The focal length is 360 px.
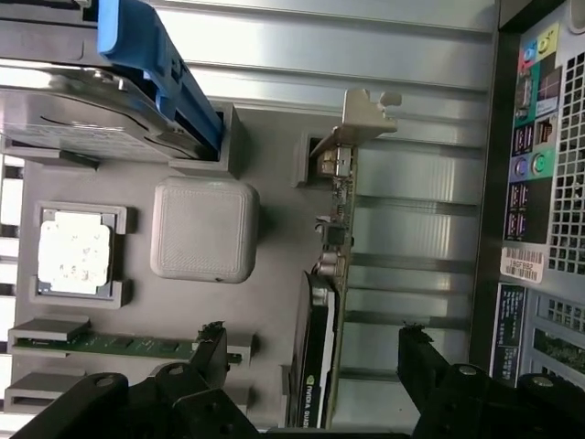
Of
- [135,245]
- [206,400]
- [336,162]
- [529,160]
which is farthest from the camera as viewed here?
[135,245]

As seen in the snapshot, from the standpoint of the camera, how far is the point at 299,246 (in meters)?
0.240

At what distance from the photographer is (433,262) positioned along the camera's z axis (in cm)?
24.5

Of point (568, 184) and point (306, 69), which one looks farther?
point (306, 69)

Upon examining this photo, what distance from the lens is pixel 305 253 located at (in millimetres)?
240

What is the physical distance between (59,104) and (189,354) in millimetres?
159

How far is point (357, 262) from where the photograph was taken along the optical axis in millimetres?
245

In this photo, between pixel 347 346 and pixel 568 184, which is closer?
pixel 568 184

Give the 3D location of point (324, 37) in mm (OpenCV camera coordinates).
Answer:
(22, -123, 243)

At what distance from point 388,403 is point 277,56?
0.250 meters

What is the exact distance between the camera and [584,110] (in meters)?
0.176

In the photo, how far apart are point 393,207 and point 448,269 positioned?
57mm

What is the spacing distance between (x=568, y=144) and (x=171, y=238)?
0.653ft

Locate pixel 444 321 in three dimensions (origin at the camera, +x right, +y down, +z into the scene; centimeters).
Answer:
(10.4, 7.0, 24.5)

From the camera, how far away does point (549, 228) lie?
0.631 ft

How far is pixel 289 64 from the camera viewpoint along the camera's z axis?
24.3 centimetres

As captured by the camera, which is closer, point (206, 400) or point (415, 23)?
point (206, 400)

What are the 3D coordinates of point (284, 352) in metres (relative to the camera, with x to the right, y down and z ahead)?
(-0.006, 0.089, 0.240)

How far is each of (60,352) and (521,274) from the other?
27.5cm

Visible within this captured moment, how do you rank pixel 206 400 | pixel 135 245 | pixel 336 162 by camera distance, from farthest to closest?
pixel 135 245, pixel 336 162, pixel 206 400

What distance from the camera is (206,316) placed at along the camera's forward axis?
0.781ft

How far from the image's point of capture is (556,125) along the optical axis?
19.3 cm

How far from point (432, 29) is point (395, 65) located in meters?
0.035
